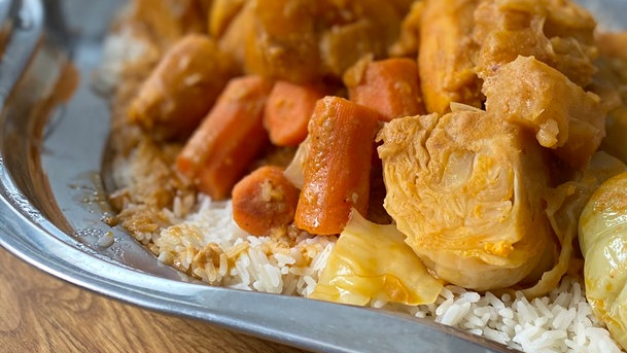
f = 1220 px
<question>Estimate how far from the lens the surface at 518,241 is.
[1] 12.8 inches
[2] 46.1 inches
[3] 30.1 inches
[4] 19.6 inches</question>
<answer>[4] 19.6 inches</answer>
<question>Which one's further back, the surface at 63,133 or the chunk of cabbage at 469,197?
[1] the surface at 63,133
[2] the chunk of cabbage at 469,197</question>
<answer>[1] the surface at 63,133</answer>
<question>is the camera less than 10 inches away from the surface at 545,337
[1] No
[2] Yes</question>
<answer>[1] No</answer>
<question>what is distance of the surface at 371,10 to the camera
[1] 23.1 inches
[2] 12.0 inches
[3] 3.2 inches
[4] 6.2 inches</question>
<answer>[1] 23.1 inches</answer>
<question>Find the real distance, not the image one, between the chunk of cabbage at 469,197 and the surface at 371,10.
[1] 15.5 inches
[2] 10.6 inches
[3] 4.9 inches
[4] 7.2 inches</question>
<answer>[3] 4.9 inches</answer>
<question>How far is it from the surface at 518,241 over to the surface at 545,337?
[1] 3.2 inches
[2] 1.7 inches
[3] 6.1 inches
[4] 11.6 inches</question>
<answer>[2] 1.7 inches</answer>
